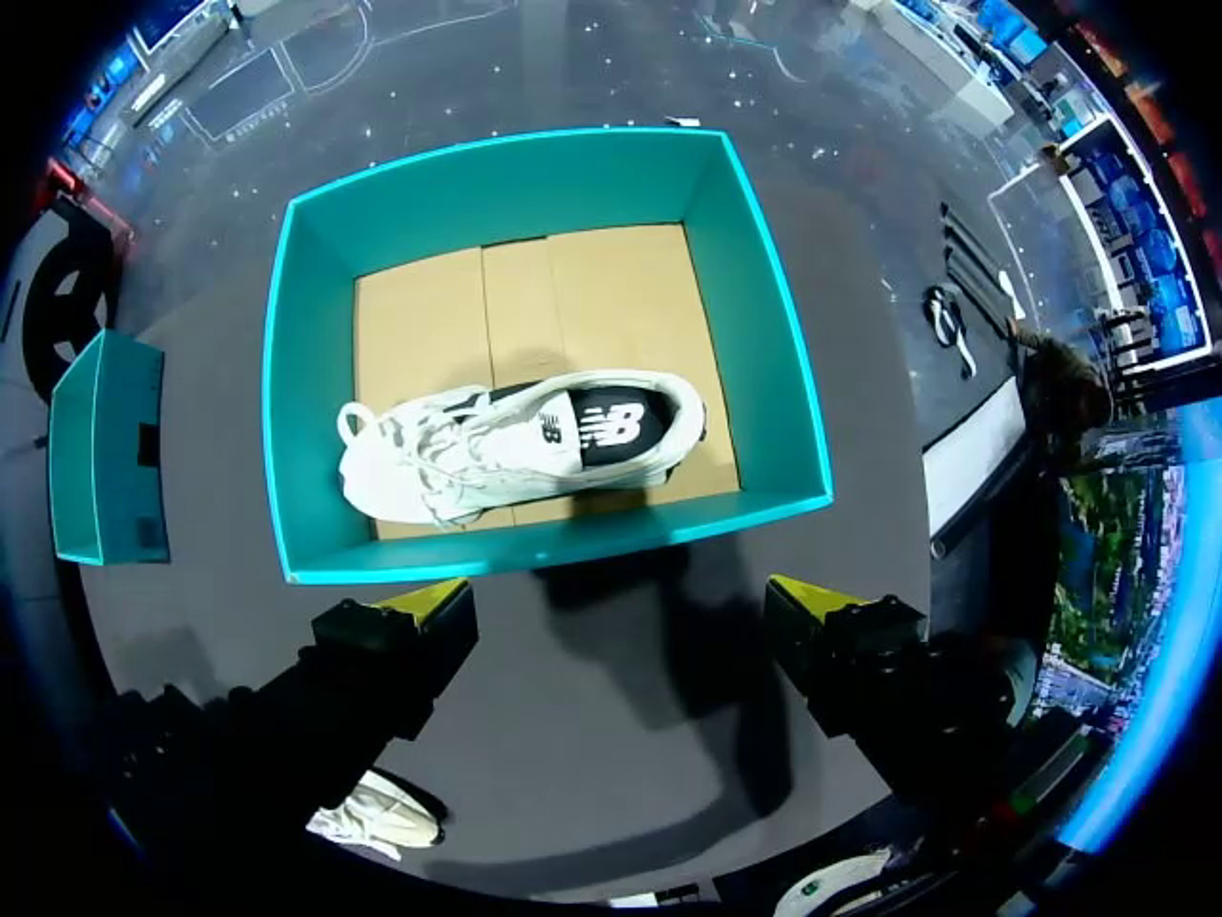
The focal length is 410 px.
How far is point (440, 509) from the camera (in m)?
0.264
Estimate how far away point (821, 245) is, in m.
0.422
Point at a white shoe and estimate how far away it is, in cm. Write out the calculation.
Position in the image: (526, 436)
Edges: (515, 387), (530, 500)
Size in pixels = √((530 - 515)² + (500 - 387)²) = 114 px
True size ≈ 7.6 cm
Depth = focal length × true size / size in pixels = 410 × 7.6 / 114 = 27.3 cm
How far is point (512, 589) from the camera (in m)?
0.339
